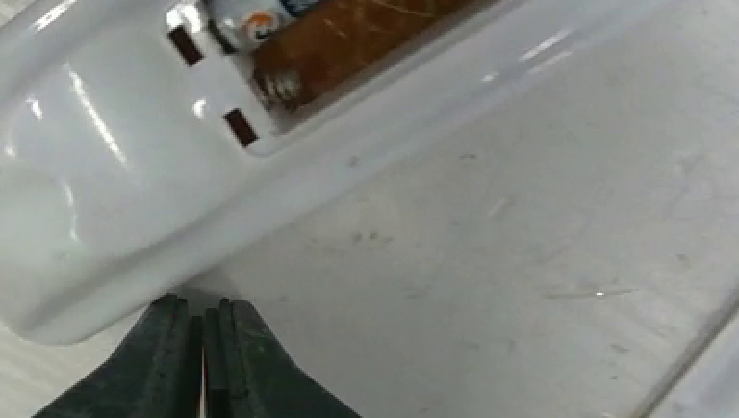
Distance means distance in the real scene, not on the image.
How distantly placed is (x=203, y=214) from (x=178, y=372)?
0.030 metres

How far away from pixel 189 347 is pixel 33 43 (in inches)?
2.08

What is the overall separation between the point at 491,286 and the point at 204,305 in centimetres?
5.0

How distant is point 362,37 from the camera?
11.8 cm

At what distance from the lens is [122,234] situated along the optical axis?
130 millimetres

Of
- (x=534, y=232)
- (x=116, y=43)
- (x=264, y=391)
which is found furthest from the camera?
(x=534, y=232)

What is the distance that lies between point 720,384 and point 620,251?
0.030 metres

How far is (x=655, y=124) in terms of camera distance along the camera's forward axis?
0.137 metres

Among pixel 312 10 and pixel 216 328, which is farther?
pixel 216 328

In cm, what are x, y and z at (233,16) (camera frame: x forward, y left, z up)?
(11.6, 1.9, 2.7)

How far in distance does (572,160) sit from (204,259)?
0.198ft

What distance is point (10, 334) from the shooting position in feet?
0.496

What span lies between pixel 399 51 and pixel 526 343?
2.33 inches

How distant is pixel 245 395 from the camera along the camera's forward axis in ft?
0.316

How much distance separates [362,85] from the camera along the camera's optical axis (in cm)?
12.1

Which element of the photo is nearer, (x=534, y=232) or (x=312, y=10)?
(x=312, y=10)

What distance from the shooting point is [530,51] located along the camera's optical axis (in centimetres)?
12.8

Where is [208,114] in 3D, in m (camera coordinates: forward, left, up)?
(0.121, 0.024, 0.014)

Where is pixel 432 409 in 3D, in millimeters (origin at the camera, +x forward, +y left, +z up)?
(156, -11, -36)

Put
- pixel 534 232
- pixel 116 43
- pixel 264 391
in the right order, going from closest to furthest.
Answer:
pixel 264 391
pixel 116 43
pixel 534 232

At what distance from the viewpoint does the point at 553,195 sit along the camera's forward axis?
141mm

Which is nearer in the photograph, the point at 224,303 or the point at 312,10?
the point at 312,10

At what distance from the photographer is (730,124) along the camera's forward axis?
13.7 cm
